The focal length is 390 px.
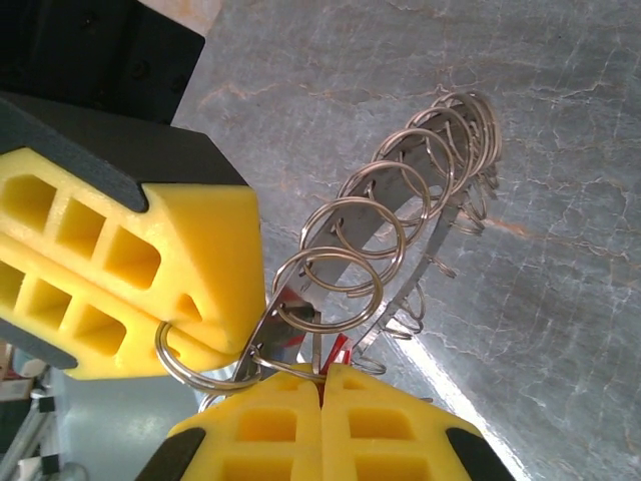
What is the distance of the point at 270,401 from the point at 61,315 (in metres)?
0.052

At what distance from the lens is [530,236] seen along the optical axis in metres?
0.237

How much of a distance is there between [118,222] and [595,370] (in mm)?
234

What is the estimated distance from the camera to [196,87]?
589 mm

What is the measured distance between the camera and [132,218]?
74mm

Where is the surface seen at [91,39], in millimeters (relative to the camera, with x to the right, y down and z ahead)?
(-60, -51, 100)

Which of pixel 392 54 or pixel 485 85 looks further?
pixel 392 54

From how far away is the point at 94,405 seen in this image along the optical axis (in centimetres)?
60.9

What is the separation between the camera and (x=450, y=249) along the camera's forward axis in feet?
0.887

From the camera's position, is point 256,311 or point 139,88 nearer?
point 256,311

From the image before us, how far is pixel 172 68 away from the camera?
0.122 m

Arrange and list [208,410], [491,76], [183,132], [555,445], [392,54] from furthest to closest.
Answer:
[392,54], [491,76], [555,445], [183,132], [208,410]

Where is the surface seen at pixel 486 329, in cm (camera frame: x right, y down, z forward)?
(10.1, 5.8, 24.4)

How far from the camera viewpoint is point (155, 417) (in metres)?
0.484

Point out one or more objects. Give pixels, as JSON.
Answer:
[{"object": "keyring", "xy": [441, 232]}, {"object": "red scrap", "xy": [341, 351]}]

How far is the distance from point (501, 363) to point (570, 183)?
11.4 centimetres

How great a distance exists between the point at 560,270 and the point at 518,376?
0.217 ft

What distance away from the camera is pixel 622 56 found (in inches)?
8.82
